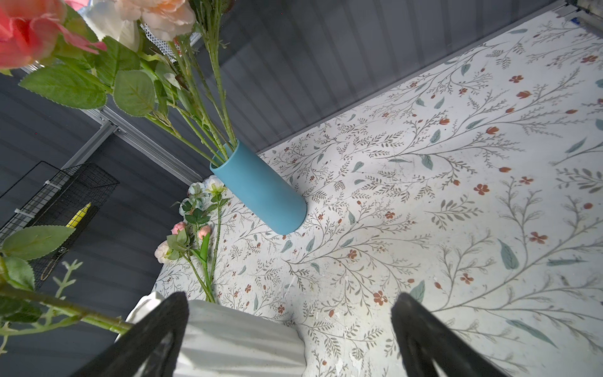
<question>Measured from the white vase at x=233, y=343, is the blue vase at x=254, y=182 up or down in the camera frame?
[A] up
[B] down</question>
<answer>A</answer>
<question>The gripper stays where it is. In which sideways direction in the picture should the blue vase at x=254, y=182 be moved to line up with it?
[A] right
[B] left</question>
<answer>A</answer>
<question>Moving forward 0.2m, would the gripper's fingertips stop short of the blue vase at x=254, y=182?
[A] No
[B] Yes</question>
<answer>B</answer>
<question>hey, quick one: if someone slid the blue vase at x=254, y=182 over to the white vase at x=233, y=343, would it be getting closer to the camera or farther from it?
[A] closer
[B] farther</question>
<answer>A</answer>
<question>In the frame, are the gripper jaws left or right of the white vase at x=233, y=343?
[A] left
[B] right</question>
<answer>B</answer>
